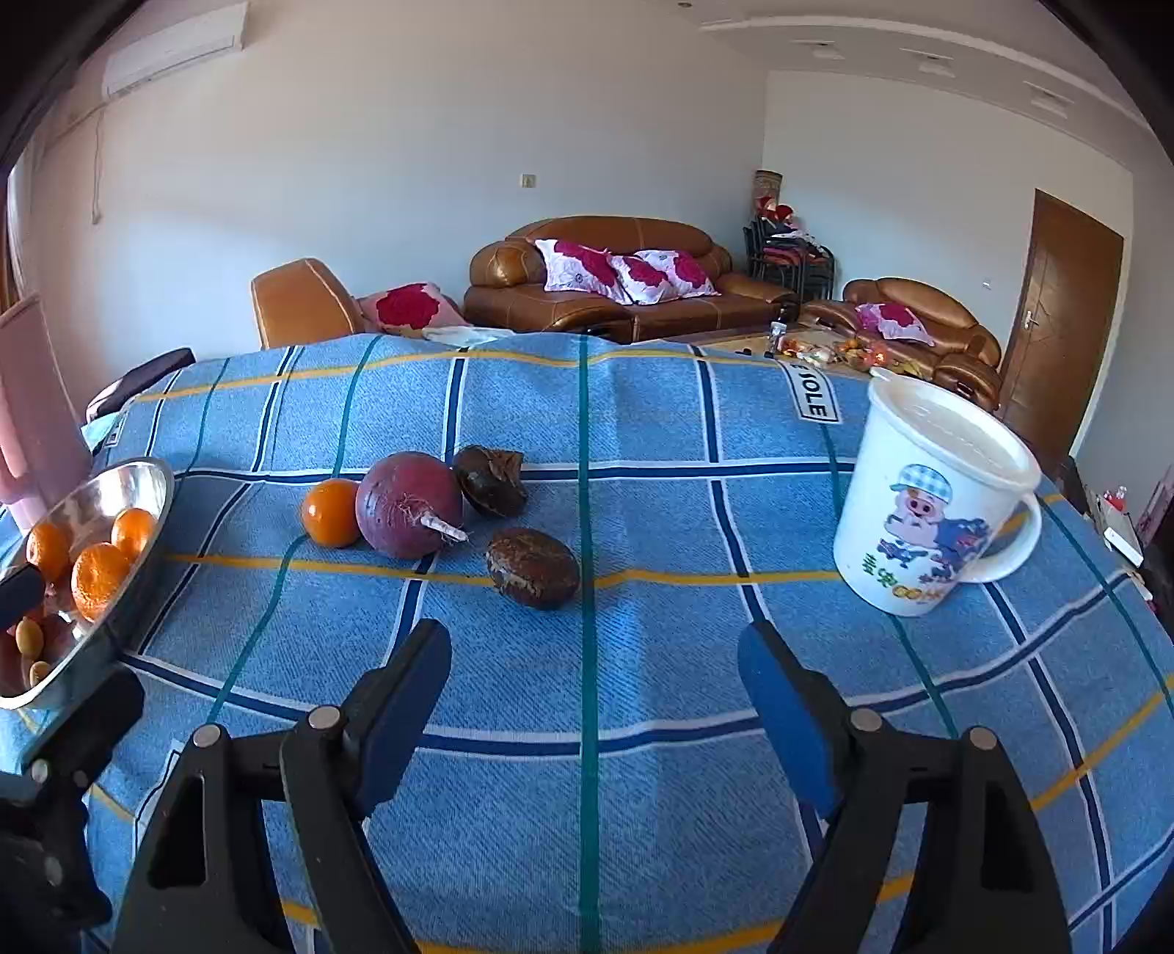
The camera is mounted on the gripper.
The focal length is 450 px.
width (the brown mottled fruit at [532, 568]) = 40 millimeters
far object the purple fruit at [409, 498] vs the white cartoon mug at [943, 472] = the purple fruit
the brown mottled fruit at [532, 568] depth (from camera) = 175 millimeters
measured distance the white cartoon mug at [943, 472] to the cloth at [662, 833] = 168 millimeters
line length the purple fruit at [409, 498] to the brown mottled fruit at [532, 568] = 65 millimeters
